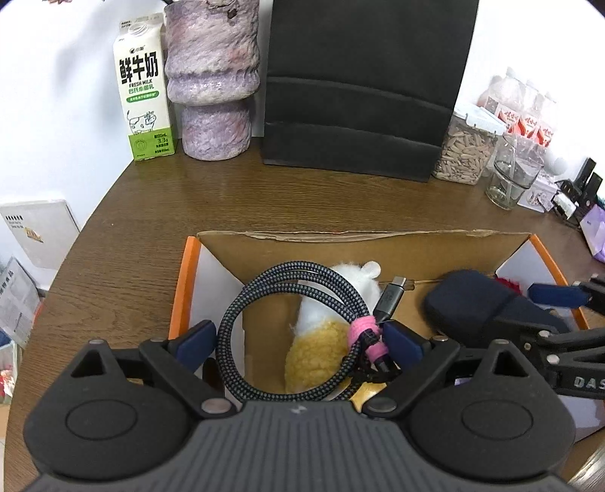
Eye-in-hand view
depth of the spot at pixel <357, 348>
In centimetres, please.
13.2
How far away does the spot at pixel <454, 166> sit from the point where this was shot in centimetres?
39.7
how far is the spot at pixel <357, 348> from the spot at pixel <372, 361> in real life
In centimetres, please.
1.1
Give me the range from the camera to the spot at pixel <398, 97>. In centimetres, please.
32.0
